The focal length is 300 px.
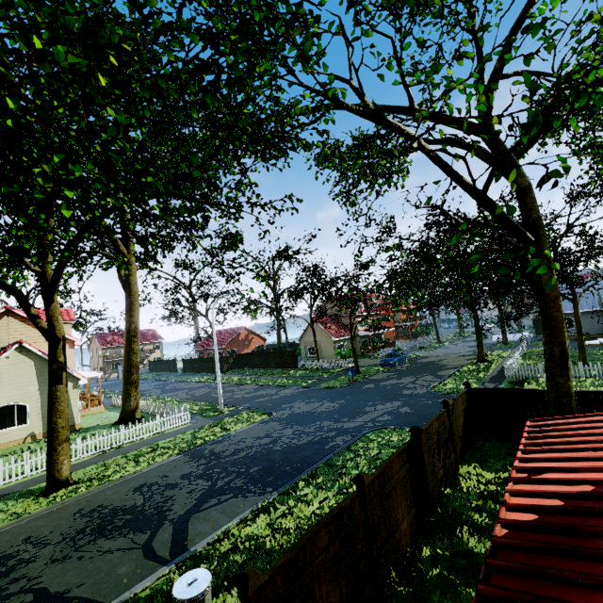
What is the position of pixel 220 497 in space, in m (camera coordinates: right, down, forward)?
(-2.78, 6.70, 10.28)

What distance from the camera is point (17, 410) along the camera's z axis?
63.5 feet

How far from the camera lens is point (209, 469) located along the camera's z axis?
12602mm

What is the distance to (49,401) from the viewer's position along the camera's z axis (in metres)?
12.6

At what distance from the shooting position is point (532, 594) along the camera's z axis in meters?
1.65

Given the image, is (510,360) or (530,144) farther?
(510,360)

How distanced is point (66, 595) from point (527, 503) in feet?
32.3

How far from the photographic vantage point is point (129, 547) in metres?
8.27

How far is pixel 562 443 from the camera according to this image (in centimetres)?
328

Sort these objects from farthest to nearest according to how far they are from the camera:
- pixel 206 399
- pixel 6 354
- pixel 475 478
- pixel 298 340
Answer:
pixel 298 340
pixel 206 399
pixel 6 354
pixel 475 478

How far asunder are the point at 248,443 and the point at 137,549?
7.22 metres

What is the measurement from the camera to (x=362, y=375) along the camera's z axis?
29.5 meters

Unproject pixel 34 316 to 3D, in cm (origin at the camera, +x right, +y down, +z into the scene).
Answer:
(-1136, 62, 1283)

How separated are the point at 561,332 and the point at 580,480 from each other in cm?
826

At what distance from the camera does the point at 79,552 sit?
8312mm

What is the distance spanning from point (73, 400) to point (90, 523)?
15.1m

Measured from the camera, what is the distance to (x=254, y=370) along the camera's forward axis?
140ft

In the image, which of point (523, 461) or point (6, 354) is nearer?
point (523, 461)

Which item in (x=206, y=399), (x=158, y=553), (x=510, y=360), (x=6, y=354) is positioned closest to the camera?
(x=158, y=553)

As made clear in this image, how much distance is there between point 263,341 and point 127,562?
55.2 meters

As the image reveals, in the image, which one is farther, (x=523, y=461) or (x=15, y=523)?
(x=15, y=523)

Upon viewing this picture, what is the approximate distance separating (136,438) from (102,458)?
2300 mm

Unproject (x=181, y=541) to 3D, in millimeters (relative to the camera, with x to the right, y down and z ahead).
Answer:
(-3303, 6592, 8289)
